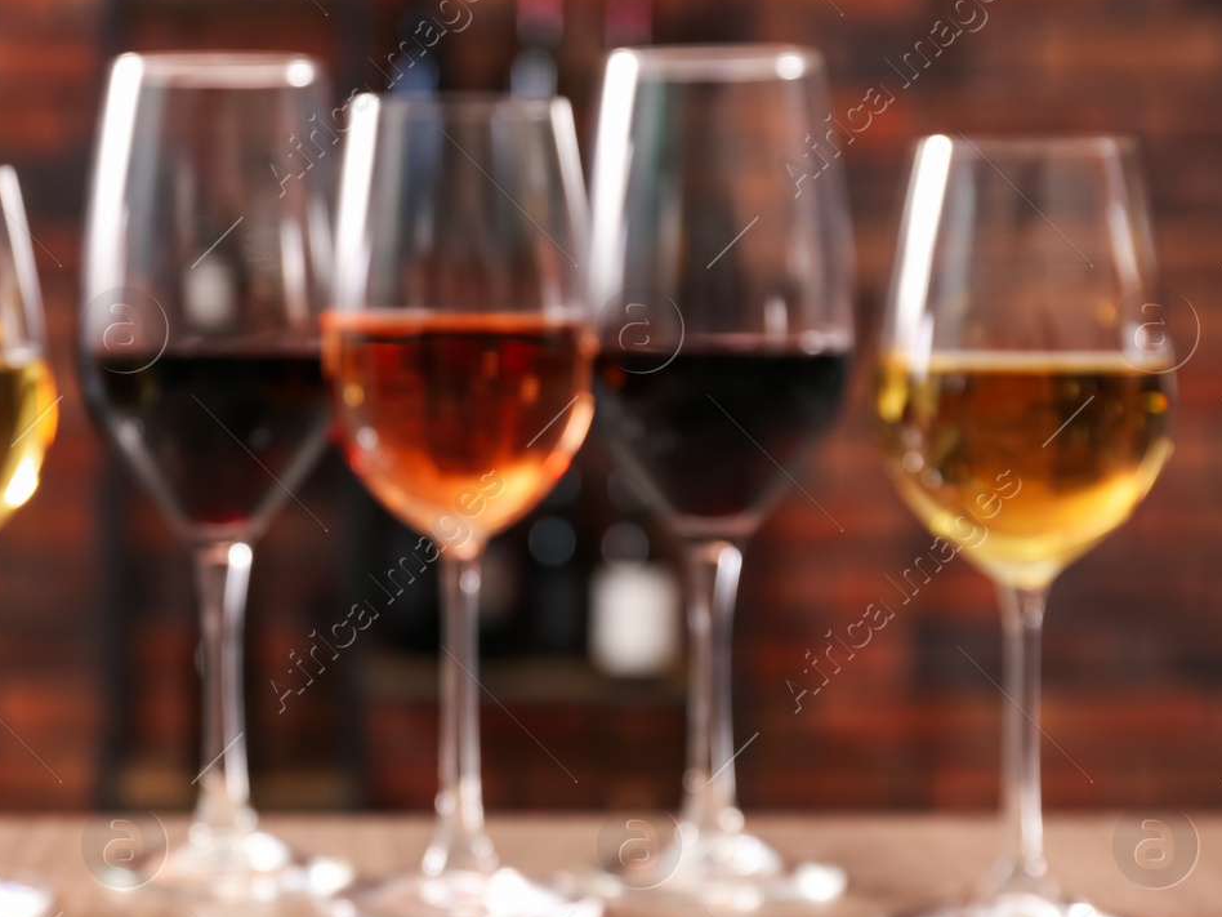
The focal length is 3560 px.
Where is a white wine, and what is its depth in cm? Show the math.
Location: (1025, 450)
Edge pixels: (884, 450), (1169, 450)
Size in pixels = 1169 - 884 = 285 px
Real size ≈ 7.4 cm
Distance from the camera = focal length * real size / size in pixels = 3560 * 7.4 / 285 = 92.4 cm
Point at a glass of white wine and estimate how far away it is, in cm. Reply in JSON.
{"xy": [1028, 458], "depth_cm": 92.0}
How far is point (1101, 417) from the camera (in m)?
0.919
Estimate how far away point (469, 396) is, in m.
0.962
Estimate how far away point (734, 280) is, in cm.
101.1
